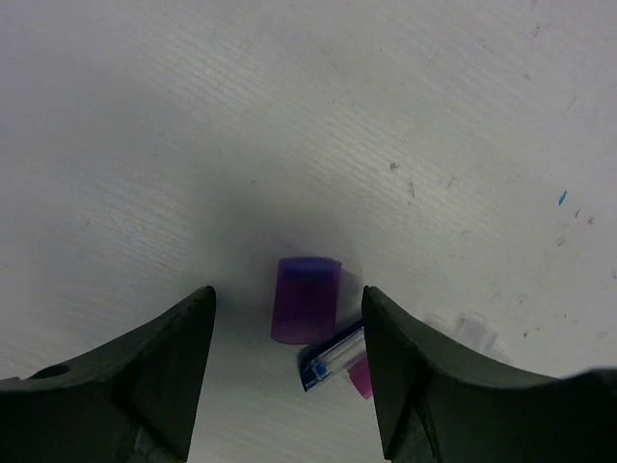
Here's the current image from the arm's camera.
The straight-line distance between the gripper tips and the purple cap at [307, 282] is 8 mm.
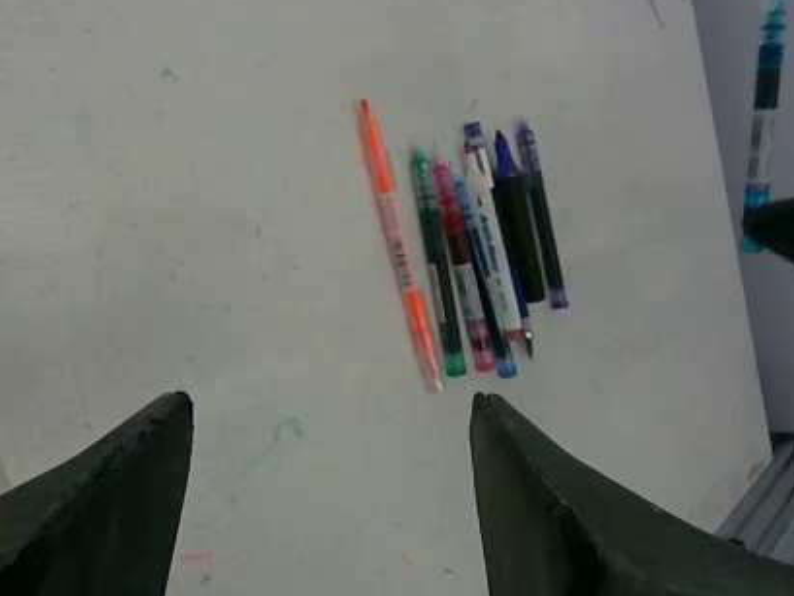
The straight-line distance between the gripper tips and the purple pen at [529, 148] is 340 mm.
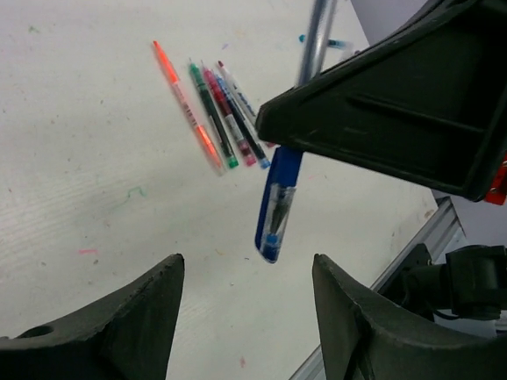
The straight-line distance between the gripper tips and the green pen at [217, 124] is 237 mm.
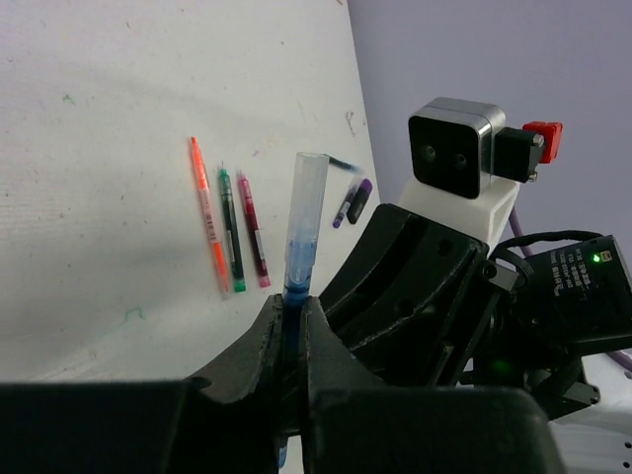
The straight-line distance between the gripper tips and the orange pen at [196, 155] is 232 mm.
